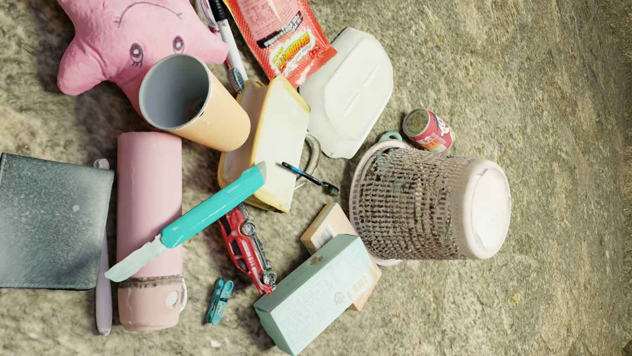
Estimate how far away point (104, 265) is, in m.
0.454
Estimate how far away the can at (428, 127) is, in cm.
89.8
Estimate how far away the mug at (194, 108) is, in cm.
48.9
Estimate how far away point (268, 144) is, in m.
0.593
